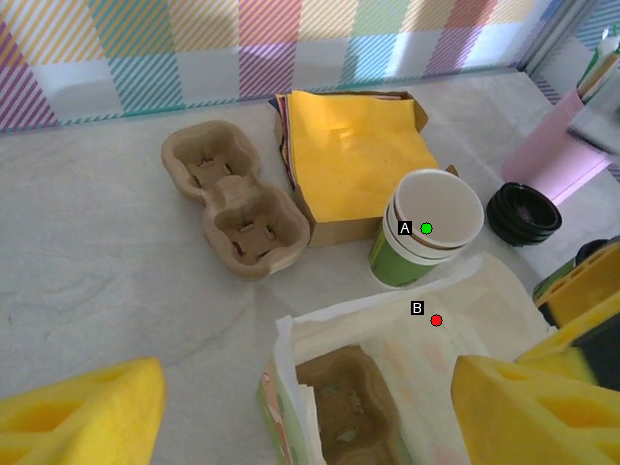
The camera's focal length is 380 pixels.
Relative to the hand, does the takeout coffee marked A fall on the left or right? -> right
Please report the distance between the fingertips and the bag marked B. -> approx. 7.7 inches
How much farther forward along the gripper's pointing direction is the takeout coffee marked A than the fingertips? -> approx. 9.8 inches
